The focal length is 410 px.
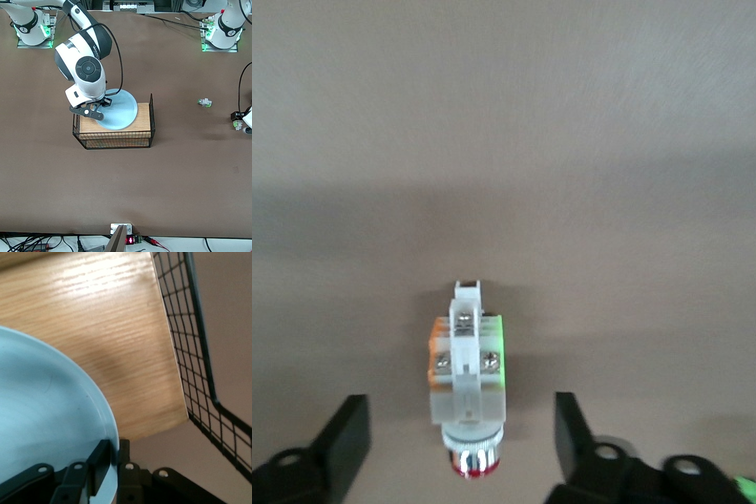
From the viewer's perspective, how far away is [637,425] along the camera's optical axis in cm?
20.5

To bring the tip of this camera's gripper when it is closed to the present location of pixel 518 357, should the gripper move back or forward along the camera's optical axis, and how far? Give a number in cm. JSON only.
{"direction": "forward", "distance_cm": 3.0}

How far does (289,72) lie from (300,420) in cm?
16.1

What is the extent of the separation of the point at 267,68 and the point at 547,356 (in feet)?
0.56

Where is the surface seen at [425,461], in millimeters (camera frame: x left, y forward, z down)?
(41, 206, 108)

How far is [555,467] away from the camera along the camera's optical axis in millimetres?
211

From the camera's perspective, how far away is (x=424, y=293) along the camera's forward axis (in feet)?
0.60

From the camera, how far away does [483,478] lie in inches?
8.30

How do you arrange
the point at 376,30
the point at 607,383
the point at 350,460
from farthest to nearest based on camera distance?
the point at 607,383 > the point at 376,30 > the point at 350,460

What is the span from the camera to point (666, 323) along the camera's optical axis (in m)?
0.19

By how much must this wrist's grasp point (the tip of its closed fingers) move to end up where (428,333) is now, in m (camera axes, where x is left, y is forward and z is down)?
(0.018, 0.024, -0.026)

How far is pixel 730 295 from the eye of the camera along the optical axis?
18.8 cm

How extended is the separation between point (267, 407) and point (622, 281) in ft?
0.60

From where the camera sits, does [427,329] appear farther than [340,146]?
Yes

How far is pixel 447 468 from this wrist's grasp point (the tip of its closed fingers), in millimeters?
68

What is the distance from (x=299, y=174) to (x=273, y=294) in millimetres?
57

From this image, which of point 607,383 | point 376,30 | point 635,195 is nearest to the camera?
point 376,30

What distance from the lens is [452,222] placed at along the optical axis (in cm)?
17.4

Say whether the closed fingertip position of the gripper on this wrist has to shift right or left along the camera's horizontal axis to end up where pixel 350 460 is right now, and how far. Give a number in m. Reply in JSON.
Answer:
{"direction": "left", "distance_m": 0.034}

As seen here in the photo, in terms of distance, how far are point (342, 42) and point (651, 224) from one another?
0.475 feet

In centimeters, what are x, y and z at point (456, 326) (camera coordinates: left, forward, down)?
(1.8, 15.9, 2.9)

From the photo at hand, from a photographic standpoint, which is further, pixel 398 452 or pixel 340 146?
pixel 398 452

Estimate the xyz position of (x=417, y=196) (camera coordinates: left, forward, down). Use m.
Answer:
(0.037, 0.170, -0.023)

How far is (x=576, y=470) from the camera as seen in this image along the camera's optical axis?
103 mm

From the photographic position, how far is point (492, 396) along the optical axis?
0.519 ft
